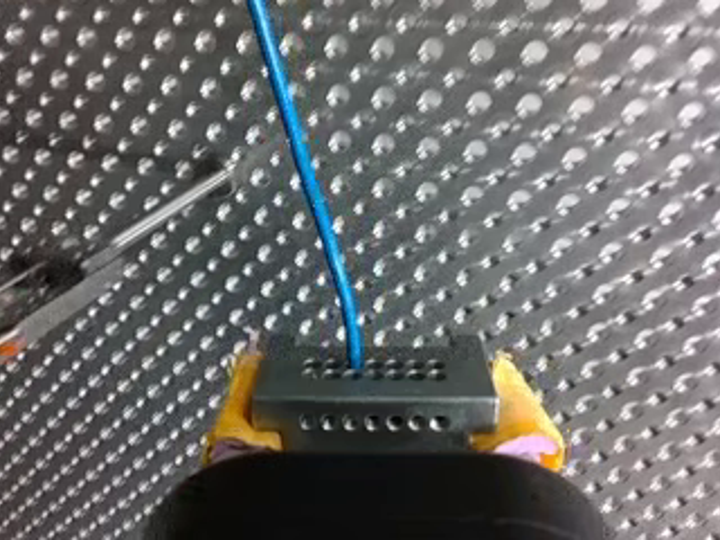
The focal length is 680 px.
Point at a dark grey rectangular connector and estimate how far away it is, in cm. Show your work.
Position in the image: (403, 406)
Edges: (255, 393), (493, 393)
Span in pixels = 493 - 255 = 238 px
Actual span: about 3.9 cm
Distance = focal length * actual span / span in pixels = 680 * 3.9 / 238 = 11.1 cm
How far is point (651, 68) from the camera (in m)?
0.254
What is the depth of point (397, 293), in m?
0.327
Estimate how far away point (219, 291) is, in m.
0.356
